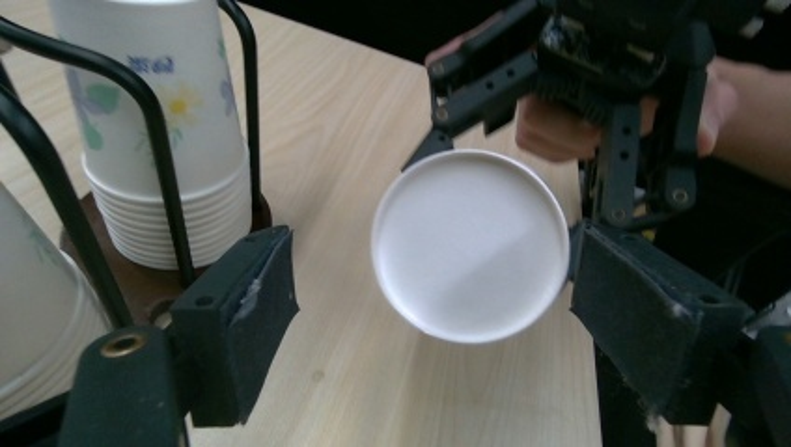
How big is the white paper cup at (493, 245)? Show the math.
True span ≈ 5.4 cm
Endpoints: (372, 245), (568, 245)
Apparent span = 568 - 372 = 196 px
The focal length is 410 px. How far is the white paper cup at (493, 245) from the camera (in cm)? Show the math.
Depth = focal length × true span / apparent span = 410 × 5.4 / 196 = 11.3 cm
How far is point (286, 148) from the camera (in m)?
0.322
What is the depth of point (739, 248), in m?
0.398
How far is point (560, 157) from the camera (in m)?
0.205
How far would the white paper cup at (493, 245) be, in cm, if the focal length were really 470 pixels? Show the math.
Depth = focal length × true span / apparent span = 470 × 5.4 / 196 = 12.9 cm
